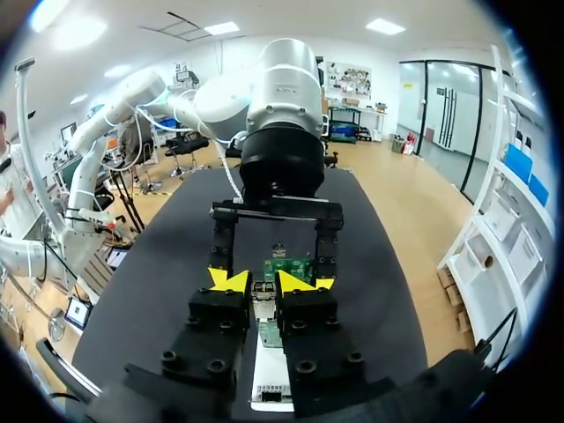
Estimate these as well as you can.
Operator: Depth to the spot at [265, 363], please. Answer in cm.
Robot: 20.1 centimeters.
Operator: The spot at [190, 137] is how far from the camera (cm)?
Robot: 212.8 centimeters.
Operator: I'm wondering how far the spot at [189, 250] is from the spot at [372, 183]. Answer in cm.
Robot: 224.4 centimeters.
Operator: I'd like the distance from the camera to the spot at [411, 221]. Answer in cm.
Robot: 146.4 centimeters.
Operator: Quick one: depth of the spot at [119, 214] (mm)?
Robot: 1813 millimeters.
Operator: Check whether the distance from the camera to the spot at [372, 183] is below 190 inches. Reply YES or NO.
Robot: YES.
